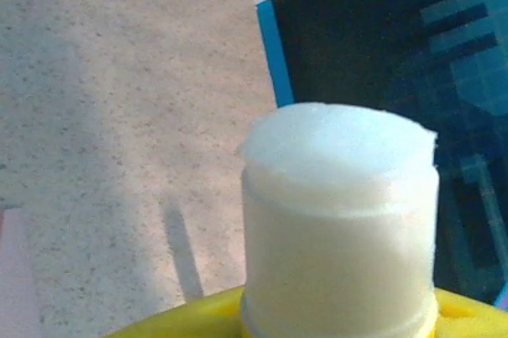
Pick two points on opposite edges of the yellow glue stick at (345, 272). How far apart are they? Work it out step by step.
True size ≈ 2.1 cm
Edges: (247, 272), (432, 273)
Apparent size = √((432 − 247)² + (273 − 272)²) = 185 px
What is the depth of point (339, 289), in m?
0.051
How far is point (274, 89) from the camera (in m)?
0.756
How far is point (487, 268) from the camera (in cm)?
64.5
